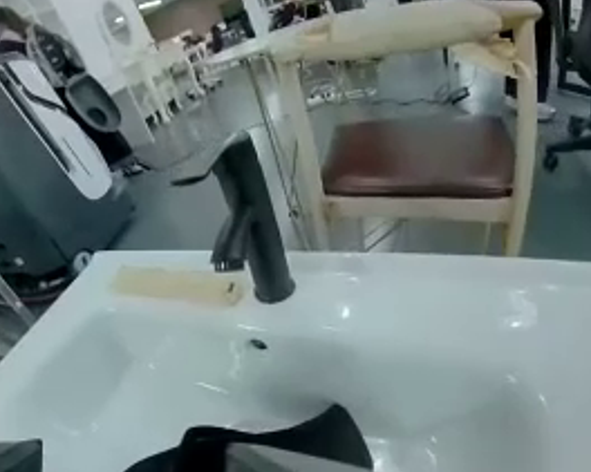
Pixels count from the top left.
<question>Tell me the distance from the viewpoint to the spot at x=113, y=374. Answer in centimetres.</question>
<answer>It's 42.2 centimetres away.</answer>
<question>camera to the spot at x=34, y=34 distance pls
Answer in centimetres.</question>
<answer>I'd estimate 166.5 centimetres.</answer>
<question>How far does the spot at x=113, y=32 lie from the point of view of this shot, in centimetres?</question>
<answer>I'd say 329.3 centimetres.</answer>
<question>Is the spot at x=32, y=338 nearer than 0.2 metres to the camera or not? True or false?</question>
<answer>false</answer>
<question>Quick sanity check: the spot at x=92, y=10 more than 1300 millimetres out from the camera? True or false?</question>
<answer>true</answer>
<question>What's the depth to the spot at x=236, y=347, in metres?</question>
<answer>Approximately 0.388 metres.</answer>
